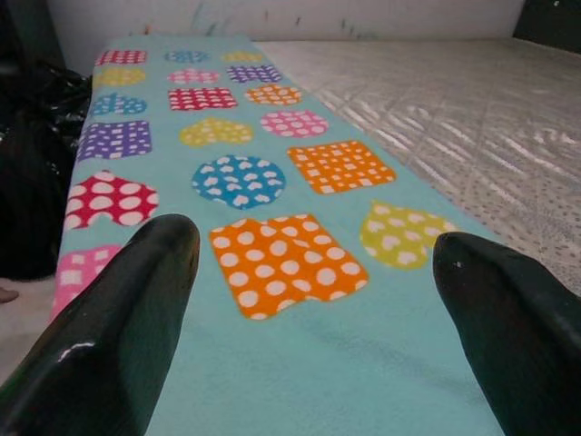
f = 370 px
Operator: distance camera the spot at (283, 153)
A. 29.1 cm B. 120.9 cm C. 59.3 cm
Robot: C
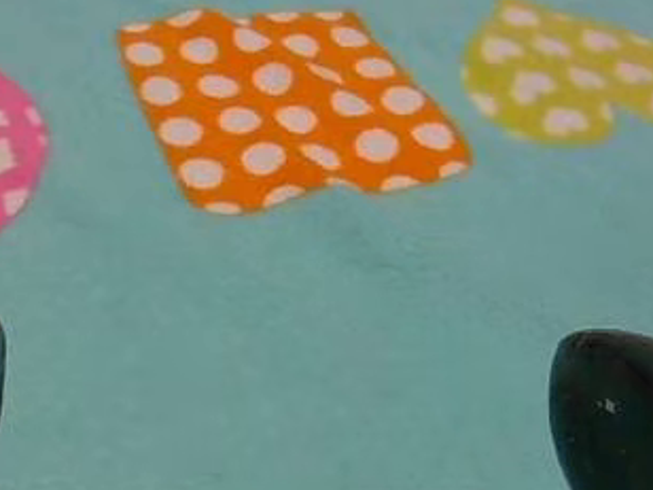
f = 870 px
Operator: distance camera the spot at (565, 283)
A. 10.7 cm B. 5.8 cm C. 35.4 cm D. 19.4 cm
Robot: C
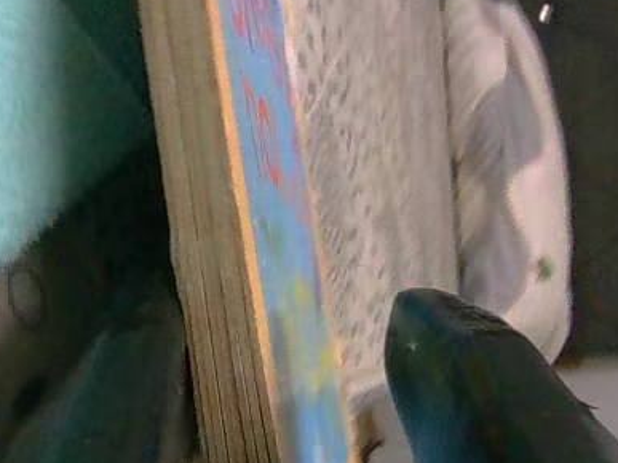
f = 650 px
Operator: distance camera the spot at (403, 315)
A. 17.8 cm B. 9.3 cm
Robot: B
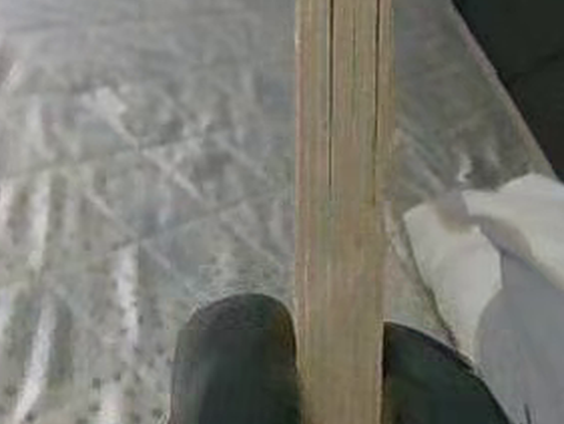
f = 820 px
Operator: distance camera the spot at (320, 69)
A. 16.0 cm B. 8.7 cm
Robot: B
